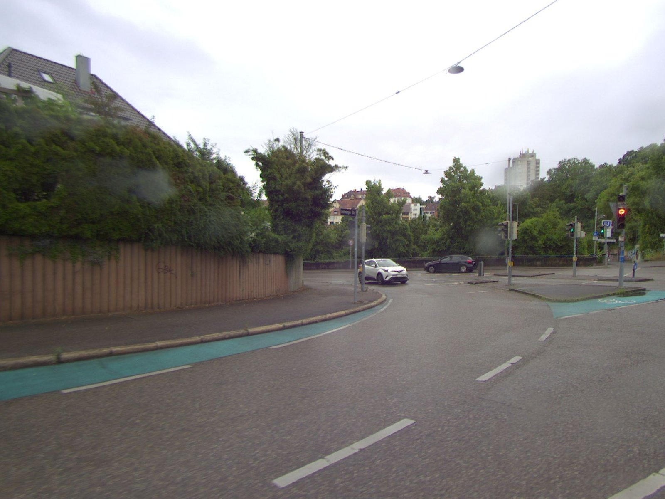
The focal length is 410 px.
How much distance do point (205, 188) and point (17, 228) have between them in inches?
170

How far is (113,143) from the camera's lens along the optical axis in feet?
30.3

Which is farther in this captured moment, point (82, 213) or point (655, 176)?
point (655, 176)

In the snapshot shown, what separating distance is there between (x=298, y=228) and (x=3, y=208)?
34.0 feet

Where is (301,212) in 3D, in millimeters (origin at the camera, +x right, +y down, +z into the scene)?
(-1260, -1482, 17225)

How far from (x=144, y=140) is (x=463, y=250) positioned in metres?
34.6

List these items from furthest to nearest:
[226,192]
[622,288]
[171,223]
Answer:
[622,288] > [226,192] > [171,223]

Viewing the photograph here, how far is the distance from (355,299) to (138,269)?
21.1 ft

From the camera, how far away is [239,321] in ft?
30.0

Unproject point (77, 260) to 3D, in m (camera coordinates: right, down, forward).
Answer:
(-5.44, 0.23, 9.19)

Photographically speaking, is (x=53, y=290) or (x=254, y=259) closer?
(x=53, y=290)

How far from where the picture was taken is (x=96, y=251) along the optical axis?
942 centimetres

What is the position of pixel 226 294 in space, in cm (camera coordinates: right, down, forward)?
(-330, 134, 1307)

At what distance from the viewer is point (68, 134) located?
337 inches

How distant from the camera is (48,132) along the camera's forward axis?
8.32 meters

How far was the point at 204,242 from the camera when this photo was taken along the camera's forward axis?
11.7m

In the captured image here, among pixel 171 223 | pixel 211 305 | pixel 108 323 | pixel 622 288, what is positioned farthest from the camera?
pixel 622 288

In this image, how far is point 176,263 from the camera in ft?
36.8

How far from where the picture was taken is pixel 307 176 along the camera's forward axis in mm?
16238

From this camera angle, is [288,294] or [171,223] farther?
[288,294]

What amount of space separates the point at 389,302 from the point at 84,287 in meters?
8.70

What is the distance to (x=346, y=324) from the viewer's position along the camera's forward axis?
9.39 meters

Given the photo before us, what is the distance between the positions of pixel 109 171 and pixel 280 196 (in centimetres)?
801
